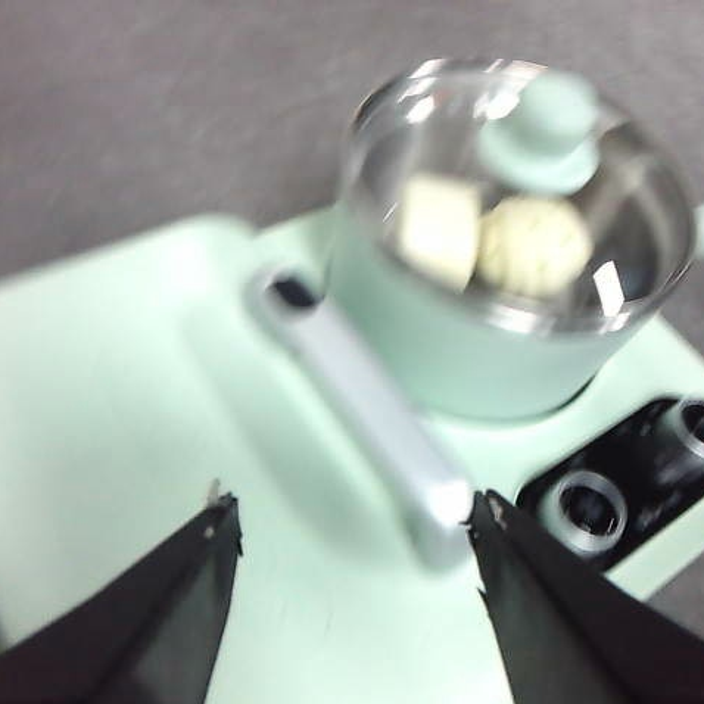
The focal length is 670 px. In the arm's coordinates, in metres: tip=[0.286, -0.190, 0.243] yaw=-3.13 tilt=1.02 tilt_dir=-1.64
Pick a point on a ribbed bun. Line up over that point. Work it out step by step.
Ribbed bun: at (536, 246)
Spot straight below the gripper: (314, 677)
Error right in the picture ≈ 0.093 m
Error up in the picture ≈ 0.176 m
Picture right, in the arm's axes = (cos(yaw), sin(yaw)) = (cos(-3.13), sin(-3.13)) = (-1.000, -0.012)
Picture up, in the arm's axes = (-sin(yaw), cos(yaw)) = (0.012, -1.000)
Move = error right * picture right + error up * picture up = 0.093 * (-1.000, -0.012) + 0.176 * (0.012, -1.000) = (-0.091, -0.177) m
Goal = tip + move = (0.286, -0.190) + (-0.091, -0.177) = (0.195, -0.367) m
Length of the move = sqrt((-0.091)^2 + (-0.177)^2) = 0.199 m
Lined up before the move (within 0.02 m)? 0.199 >= 0.02, so no
